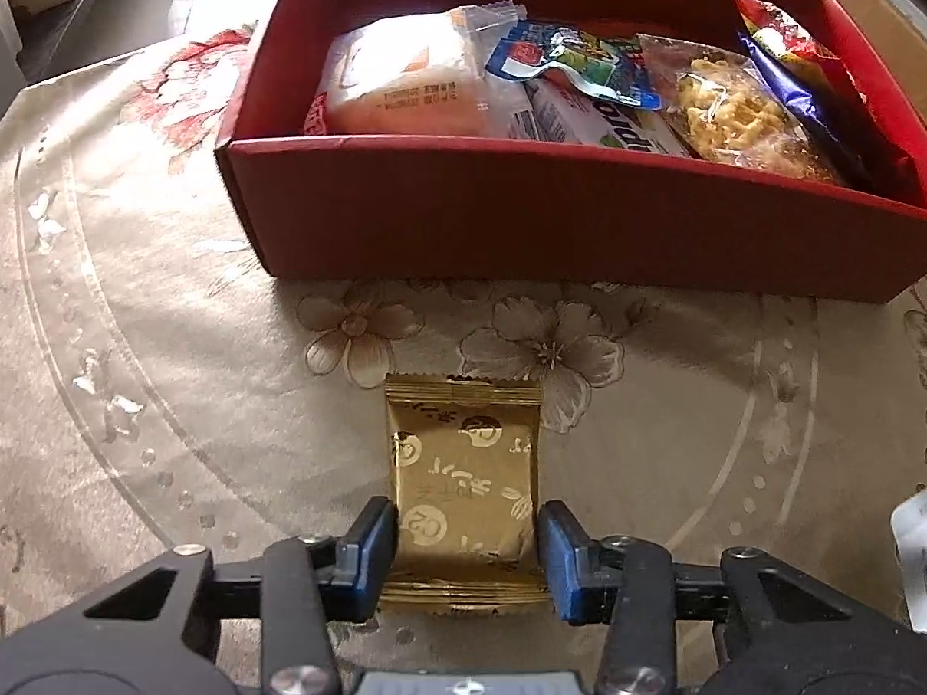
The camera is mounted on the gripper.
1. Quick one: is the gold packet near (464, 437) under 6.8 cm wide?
yep
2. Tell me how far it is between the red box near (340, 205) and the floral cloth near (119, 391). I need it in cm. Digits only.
10.2
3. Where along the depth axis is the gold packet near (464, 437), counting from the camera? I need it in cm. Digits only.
15.2
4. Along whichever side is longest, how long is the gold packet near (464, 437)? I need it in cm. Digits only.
6.1
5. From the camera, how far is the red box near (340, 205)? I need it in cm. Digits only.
15.4
